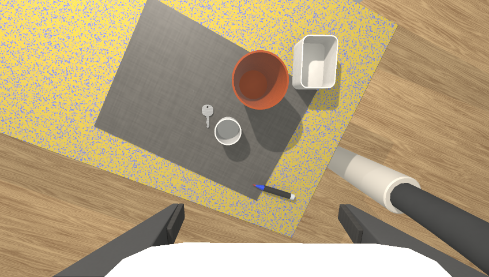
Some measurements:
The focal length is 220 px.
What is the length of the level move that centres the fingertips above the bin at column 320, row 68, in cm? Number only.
19.0
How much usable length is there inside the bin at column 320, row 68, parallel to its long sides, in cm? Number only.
8.8
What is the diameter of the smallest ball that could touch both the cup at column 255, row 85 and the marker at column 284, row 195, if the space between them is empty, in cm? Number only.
17.7
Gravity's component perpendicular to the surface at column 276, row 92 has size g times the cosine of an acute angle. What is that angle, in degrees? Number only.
83
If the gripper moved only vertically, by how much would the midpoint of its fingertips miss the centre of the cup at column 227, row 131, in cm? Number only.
1.9
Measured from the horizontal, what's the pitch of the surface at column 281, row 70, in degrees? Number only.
82
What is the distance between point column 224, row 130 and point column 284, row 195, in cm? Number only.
19.4
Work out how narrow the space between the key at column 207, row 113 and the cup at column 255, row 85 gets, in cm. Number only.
6.2
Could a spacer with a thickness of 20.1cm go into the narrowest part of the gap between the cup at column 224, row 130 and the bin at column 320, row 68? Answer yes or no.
No.
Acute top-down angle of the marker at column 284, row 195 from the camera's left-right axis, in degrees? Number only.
19
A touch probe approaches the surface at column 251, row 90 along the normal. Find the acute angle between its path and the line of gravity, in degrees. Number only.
0
